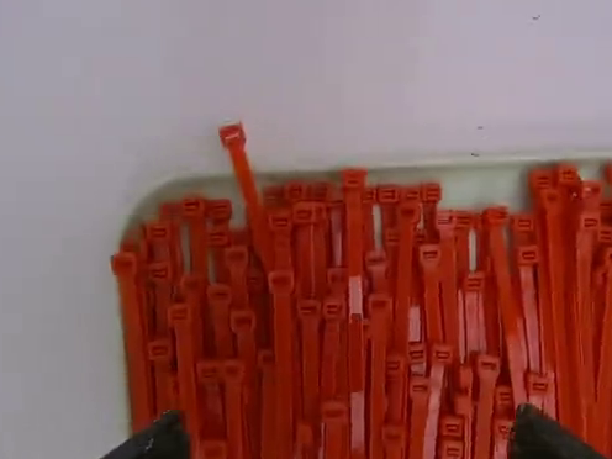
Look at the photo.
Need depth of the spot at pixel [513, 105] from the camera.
approx. 21.6 centimeters
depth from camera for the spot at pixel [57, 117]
approx. 21.0 centimeters
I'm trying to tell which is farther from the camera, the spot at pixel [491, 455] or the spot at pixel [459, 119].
the spot at pixel [459, 119]
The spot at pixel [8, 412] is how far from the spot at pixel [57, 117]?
approx. 11.9 centimeters
